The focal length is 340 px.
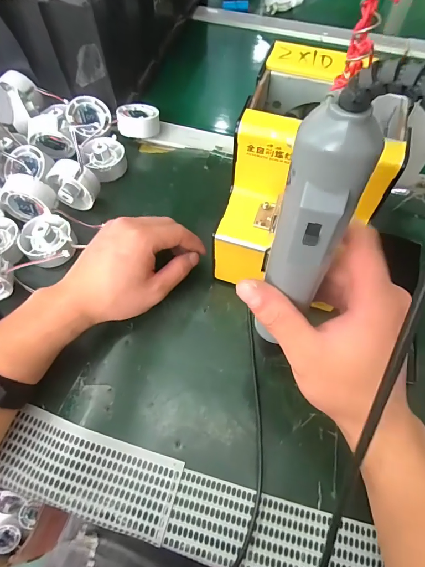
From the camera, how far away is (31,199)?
0.37m

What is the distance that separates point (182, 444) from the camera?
0.936ft

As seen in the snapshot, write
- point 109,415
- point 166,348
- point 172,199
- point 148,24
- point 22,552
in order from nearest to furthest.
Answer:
point 109,415, point 166,348, point 172,199, point 148,24, point 22,552

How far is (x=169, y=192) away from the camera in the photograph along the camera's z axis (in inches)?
16.94

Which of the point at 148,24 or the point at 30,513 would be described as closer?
the point at 148,24

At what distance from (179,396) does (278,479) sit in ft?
0.34

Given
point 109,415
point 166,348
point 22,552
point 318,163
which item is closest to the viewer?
point 318,163

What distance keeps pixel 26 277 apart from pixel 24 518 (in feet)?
2.07

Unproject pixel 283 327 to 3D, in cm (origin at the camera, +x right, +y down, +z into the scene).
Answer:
(4.1, 2.5, 19.6)

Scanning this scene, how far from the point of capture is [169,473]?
0.895 ft

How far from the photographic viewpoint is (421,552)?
0.629ft

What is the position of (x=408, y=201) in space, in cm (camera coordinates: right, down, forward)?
(23.4, -9.8, 41.1)

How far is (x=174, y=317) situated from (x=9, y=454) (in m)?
0.17

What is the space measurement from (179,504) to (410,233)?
0.36 m

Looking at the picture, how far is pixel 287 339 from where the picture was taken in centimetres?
19.8

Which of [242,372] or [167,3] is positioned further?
[167,3]

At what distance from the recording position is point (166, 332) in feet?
1.09

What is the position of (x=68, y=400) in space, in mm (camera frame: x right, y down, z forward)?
(-125, 101, 298)

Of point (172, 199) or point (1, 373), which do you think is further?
point (172, 199)

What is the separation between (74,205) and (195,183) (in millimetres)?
146

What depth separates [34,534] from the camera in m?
0.66

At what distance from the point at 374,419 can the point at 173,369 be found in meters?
0.20

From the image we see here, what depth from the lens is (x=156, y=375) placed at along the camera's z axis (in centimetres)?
31.2
